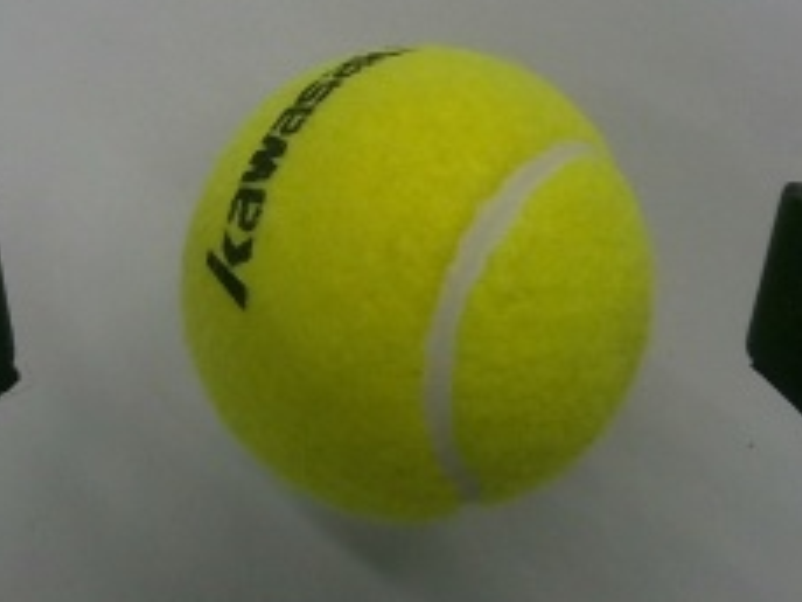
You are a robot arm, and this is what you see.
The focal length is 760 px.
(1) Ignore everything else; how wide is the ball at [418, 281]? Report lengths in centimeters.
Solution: Close to 6.2 cm.
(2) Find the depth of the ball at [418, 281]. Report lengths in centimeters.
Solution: It's roughly 8.5 cm from the lens.
